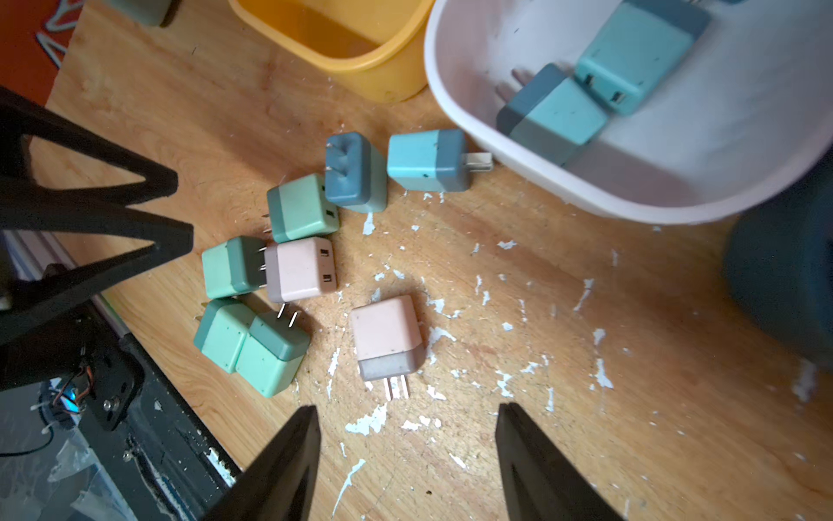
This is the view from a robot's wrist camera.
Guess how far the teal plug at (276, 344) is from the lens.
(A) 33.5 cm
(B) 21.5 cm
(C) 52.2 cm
B
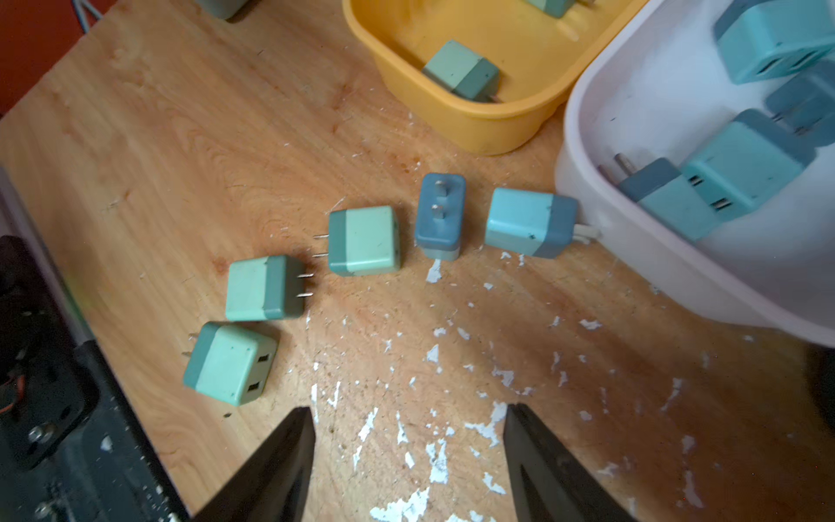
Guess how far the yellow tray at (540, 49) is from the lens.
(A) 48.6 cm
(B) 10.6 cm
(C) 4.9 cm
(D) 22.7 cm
D
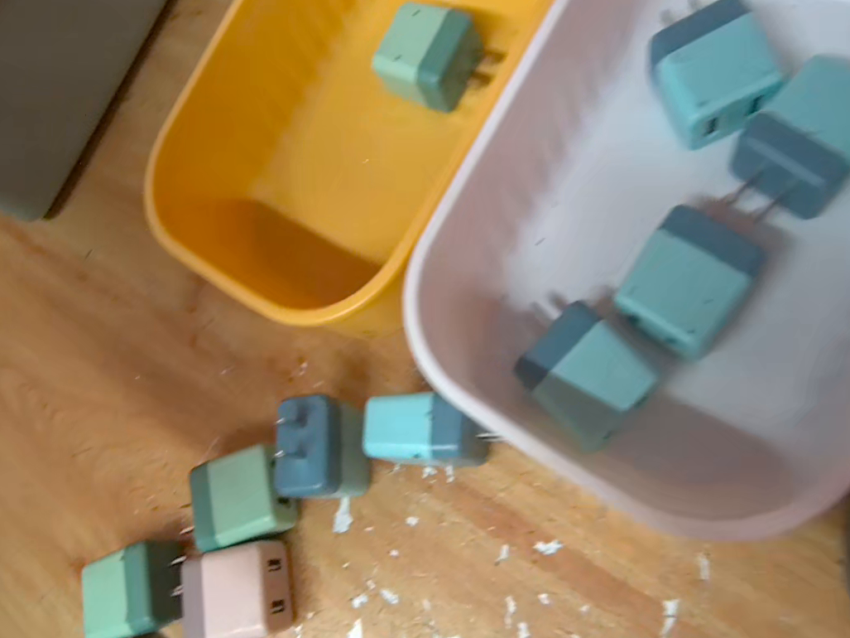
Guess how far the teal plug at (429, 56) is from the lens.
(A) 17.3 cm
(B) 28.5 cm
B
